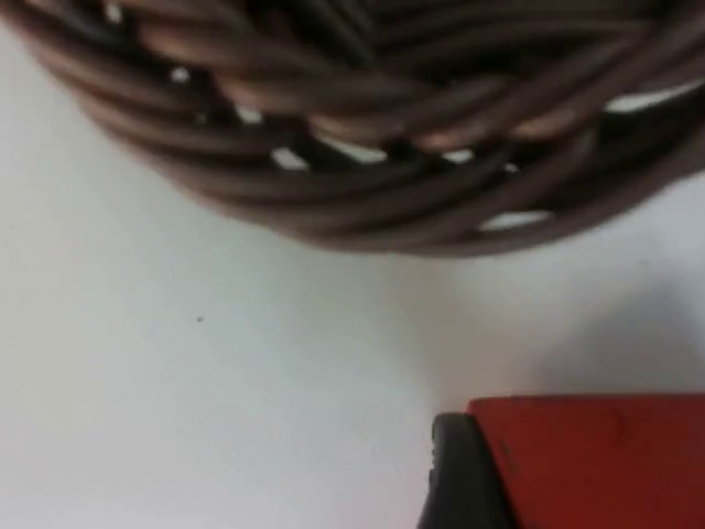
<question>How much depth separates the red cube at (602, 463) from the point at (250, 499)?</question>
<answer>About 1.2 inches</answer>
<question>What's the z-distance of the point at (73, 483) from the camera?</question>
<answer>About 5.1 inches</answer>
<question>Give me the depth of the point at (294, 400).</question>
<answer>About 5.0 inches</answer>
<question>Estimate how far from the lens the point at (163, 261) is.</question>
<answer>About 4.7 inches</answer>
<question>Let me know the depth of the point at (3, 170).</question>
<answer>About 4.6 inches</answer>
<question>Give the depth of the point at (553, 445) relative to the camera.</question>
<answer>About 4.3 inches</answer>
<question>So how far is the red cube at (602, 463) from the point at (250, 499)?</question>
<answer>About 2.6 inches</answer>
